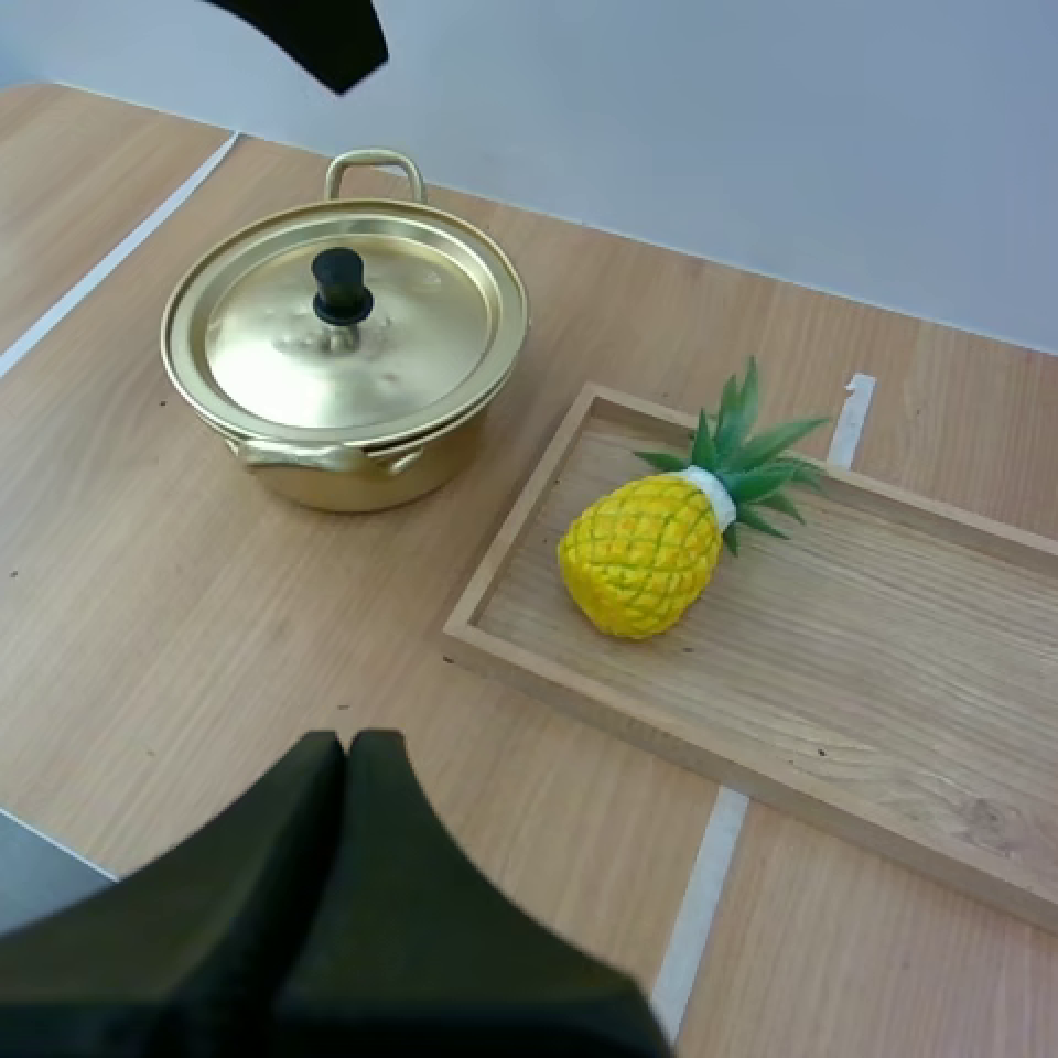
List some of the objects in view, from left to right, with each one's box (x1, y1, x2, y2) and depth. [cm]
- gold pot with lid: [161, 150, 529, 511], 37.9 cm
- yellow toy pineapple: [558, 359, 827, 639], 32.8 cm

